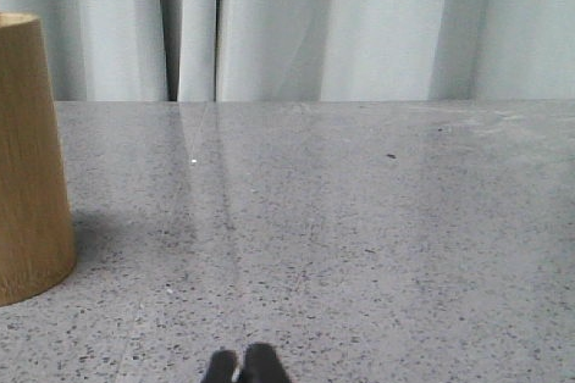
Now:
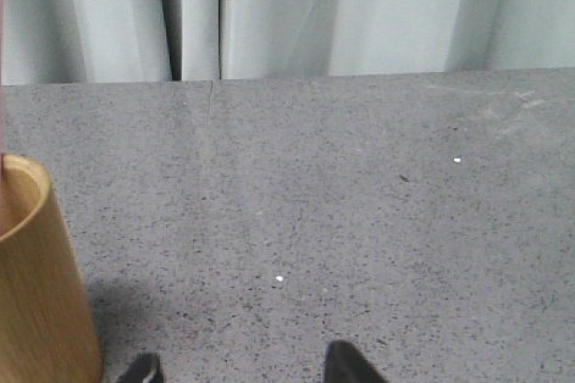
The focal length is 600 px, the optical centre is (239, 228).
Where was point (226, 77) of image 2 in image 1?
[220, 100]
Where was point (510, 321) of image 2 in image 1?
[504, 240]
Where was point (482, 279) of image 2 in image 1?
[473, 215]
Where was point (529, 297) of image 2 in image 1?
[521, 225]
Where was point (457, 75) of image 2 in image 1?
[440, 102]
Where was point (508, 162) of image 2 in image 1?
[493, 148]
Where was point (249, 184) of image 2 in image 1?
[238, 158]
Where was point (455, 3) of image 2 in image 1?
[435, 32]
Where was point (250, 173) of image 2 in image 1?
[240, 152]
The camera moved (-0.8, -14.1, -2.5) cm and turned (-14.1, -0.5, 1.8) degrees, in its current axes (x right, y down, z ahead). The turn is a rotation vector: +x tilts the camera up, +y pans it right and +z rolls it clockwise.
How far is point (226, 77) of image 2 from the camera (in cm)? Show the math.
In image 1: (220, 100)
Lens distortion: small
With the camera's turn undone = (220, 100) rotated by (14.1, 0.5, -1.8) degrees = (217, -66)
Disparity in y = -66 - 77 = -143 px
Pixels from centre = -66 - 228 = -294 px
Depth = (focal length * move down - pixels from centre * move ahead) / disparity = (600 * (-14.1) - (-294) * (-2.5)) / (-143) = (-8460 - 735) / (-143) = -9195 / (-143) = 64.3 cm
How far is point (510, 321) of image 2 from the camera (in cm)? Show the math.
In image 1: (504, 240)
Lens distortion: small
With the camera's turn undone = (504, 240) rotated by (14.1, 0.5, -1.8) degrees = (516, 81)
Disparity in y = 81 - 321 = -240 px
Pixels from centre = 81 - 228 = -147 px
Depth = (focal length * move down - pixels from centre * move ahead) / disparity = (600 * (-14.1) - (-147) * (-2.5)) / (-240) = (-8460 - 367.5) / (-240) = -8827.5 / (-240) = 36.8 cm
